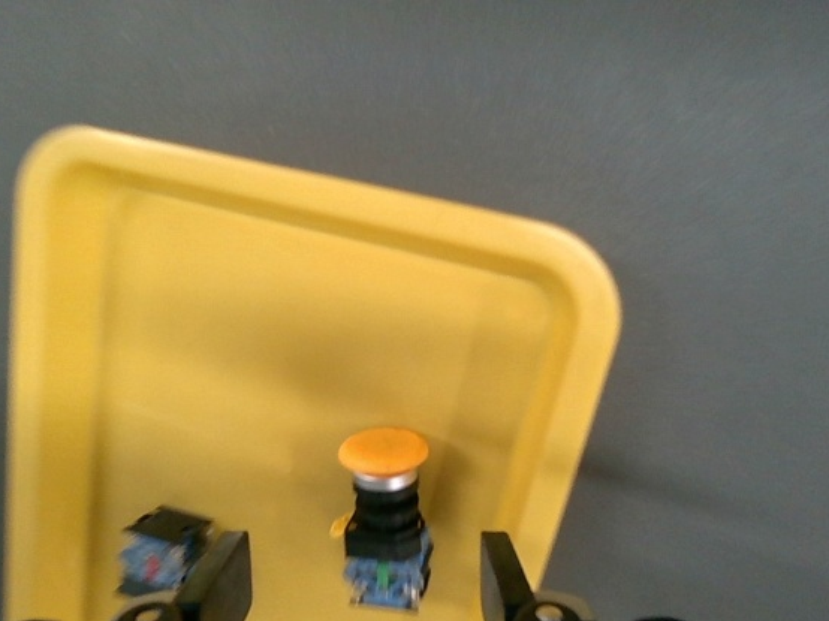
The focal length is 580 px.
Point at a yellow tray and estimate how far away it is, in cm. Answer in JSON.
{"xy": [225, 314], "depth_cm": 28.0}
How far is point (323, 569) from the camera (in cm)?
29.7
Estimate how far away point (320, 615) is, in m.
0.30
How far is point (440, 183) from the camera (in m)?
0.24
